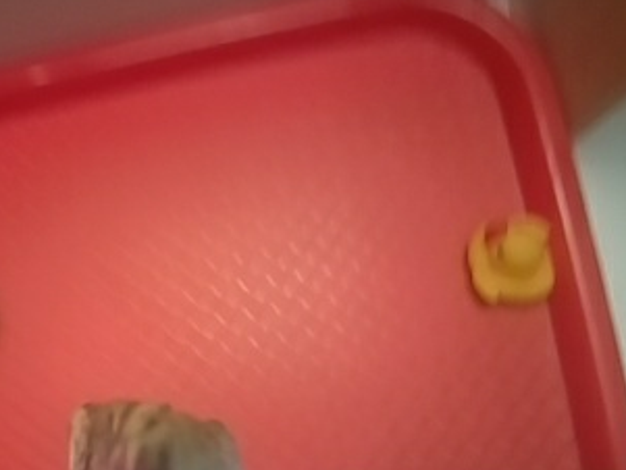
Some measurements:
the surface at x=435, y=381 depth - 27.5 cm
the duck seen at x=512, y=258 camera range - 26.5 cm
the surface at x=589, y=450 depth estimate - 27.3 cm
lens-to-tray seen at x=142, y=123 distance - 28.3 cm
estimated depth of the surface at x=111, y=190 - 27.7 cm
range to the surface at x=385, y=342 - 27.6 cm
distance camera to the surface at x=28, y=59 - 27.1 cm
real distance the duck seen at x=512, y=258 to the tray seen at x=142, y=123 - 15.2 cm
